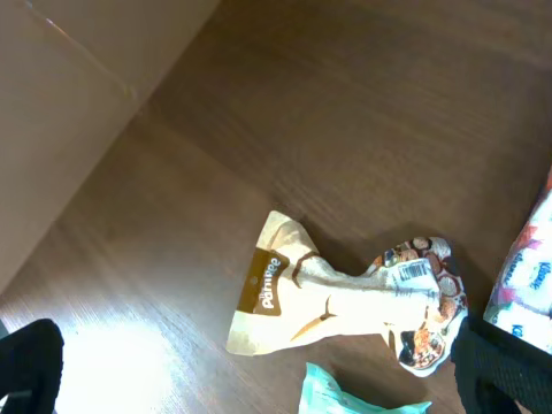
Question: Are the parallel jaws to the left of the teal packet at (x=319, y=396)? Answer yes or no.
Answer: Yes.

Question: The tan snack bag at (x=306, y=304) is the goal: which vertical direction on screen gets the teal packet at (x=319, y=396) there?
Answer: up

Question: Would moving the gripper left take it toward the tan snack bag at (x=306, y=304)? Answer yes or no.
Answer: No.

